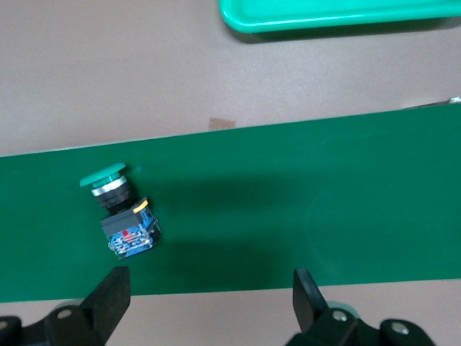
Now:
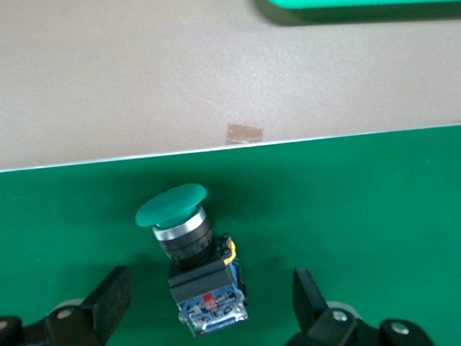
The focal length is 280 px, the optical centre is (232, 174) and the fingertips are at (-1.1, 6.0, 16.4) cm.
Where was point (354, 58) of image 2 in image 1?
[304, 66]
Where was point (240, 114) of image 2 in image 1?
[219, 110]
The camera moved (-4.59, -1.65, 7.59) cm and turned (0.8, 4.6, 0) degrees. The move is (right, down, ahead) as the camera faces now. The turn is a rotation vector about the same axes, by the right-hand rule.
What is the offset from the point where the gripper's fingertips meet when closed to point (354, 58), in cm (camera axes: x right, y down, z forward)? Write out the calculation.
Match in image 1: (304, 66)
Lens distortion: small
Without the rotation = (304, 66) rotated by (-0.8, -4.6, 0) degrees = (280, 72)
Shift in x = 280 - 354 = -74 px
Pixels from centre = 280 - 232 = 48 px
Depth = (focal length * move right - pixels from centre * move ahead) / shift = (280 * (-4.59) - 48 * 7.59) / (-74) = (-1285.2 - 364.32) / (-74) = -1649.52 / (-74) = 22.3 cm
Right of the camera ≈ 9.9 cm
Down from the camera ≈ -9.3 cm
From the fingertips = (right, down, depth) - fingertips = (9.9, -9.3, 22.3) - (-1.1, 6.0, 16.4) = (11.0, -15.3, 5.9) cm
Would closing now pinch that exact spot? no
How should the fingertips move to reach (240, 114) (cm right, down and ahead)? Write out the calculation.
Match in image 1: (219, 110)
Lens distortion: small
Without the rotation = (219, 110) rotated by (-0.8, -4.6, 0) degrees = (196, 114)
Shift in x = 196 - 240 = -44 px
Pixels from centre = 196 - 232 = -36 px
Depth = (focal length * move right - pixels from centre * move ahead) / shift = (280 * (-4.59) - (-36) * 7.59) / (-44) = (-1285.2 - (-273.24)) / (-44) = -1011.96 / (-44) = 23.0 cm
Right of the camera = (x - centre x) * depth / focal length = (240 - 232) * 23.0 / 280 = 0.7 cm
Down from the camera = (y - centre y) * depth / focal length = (114 - 174) * 23.0 / 280 = -4.9 cm
From the fingertips = (right, down, depth) - fingertips = (0.7, -4.9, 23.0) - (-1.1, 6.0, 16.4) = (1.8, -10.9, 6.6) cm
Would closing now pinch that exact spot? no
